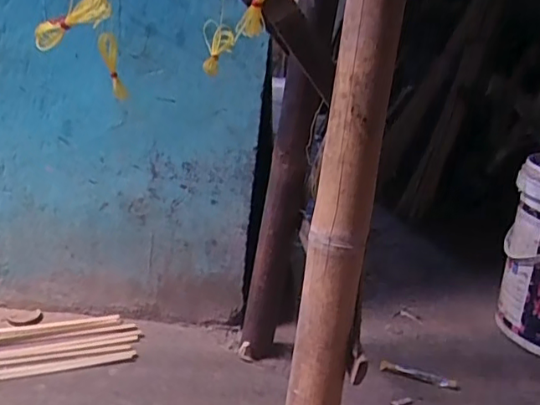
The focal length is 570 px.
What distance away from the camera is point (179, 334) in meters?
1.078

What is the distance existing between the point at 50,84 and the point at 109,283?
377mm

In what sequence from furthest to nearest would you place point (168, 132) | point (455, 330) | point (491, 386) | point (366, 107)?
point (455, 330) → point (491, 386) → point (168, 132) → point (366, 107)

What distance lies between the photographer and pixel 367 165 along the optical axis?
0.548m

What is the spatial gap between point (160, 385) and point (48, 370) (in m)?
0.183

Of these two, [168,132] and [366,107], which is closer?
[366,107]

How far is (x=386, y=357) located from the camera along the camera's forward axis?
1.067 metres

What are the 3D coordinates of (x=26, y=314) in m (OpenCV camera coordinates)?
(-0.454, 0.208, 1.054)

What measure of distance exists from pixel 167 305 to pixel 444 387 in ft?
1.763

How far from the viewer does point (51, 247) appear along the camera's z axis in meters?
1.037

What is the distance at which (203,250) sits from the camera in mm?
1060

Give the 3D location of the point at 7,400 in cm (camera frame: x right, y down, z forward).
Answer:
(-39.8, 30.0, 85.8)

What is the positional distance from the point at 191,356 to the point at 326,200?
22.54 inches

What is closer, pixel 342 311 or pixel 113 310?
pixel 342 311

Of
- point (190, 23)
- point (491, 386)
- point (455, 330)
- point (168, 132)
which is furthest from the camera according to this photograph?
point (455, 330)

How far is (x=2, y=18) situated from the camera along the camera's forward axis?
2.910ft

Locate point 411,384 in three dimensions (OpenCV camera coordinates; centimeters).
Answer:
(25.7, 33.0, 102.7)

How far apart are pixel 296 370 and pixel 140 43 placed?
0.569m

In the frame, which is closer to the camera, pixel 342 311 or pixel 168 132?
pixel 342 311

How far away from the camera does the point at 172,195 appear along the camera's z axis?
101.5 centimetres

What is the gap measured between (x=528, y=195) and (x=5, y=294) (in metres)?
1.046

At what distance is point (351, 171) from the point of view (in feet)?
1.772

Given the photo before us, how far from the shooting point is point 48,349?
95.3 cm
